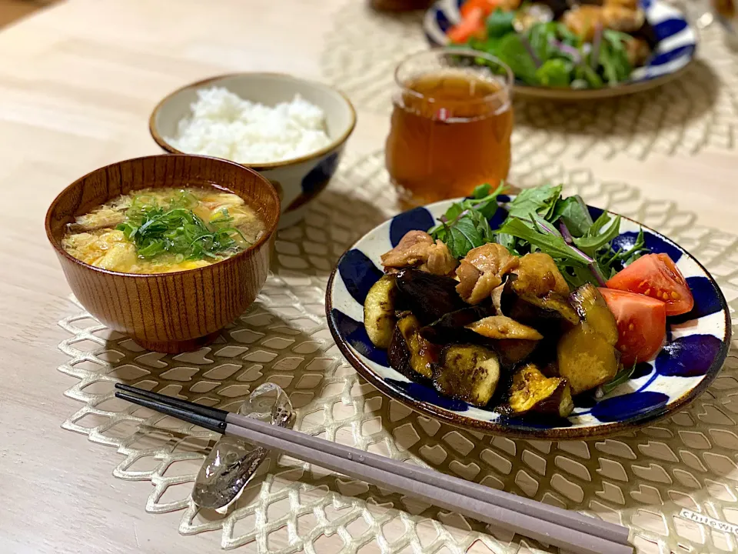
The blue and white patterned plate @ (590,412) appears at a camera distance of 20in.
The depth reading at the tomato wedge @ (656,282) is 22in.
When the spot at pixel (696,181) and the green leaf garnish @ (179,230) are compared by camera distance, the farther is the spot at pixel (696,181).
